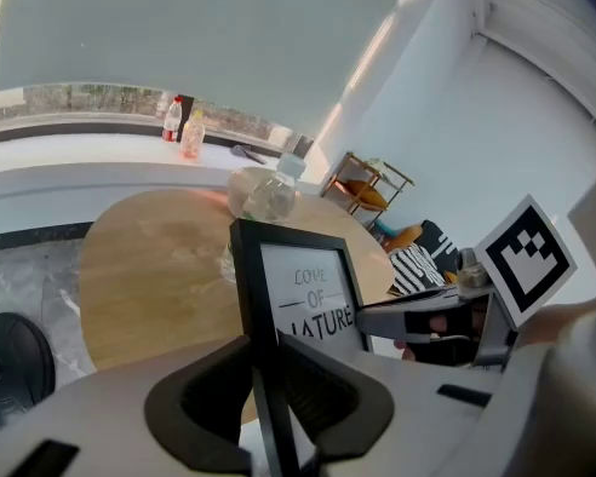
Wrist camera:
In terms of distance from the camera, does pixel (189, 98) exceed pixel (275, 312)? Return a boolean.
=> true
Give the depth of pixel (324, 144) relative to the camera. [mm] No need to be exact. Write numbers in words.
=> one thousand four hundred four millimetres
Is pixel (396, 131) set back farther from the camera than pixel (307, 303)? Return a boolean.
=> true
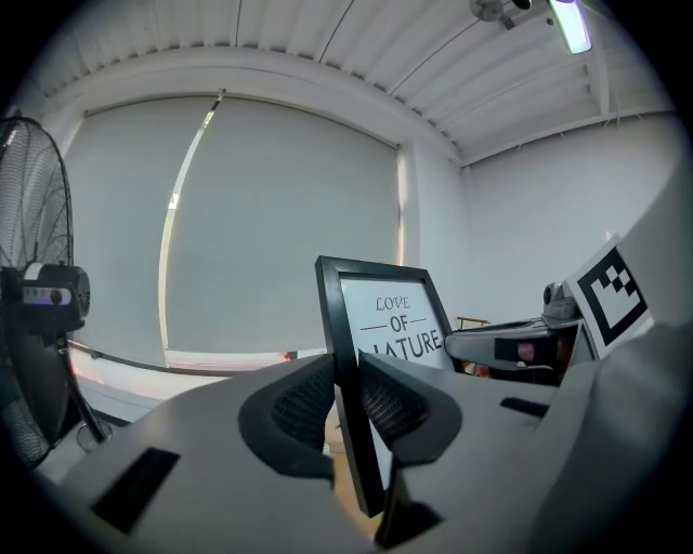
In terms of distance from the camera, does pixel (271, 185) exceed pixel (388, 308)? Return a boolean.
=> true
Give the depth of pixel (491, 278) relative to the camera. [mm] No need to be exact. Write numbers in words.
=> one thousand eight hundred three millimetres
Is pixel (288, 226) set back farther from the camera than pixel (450, 311)? Return a boolean.
=> false
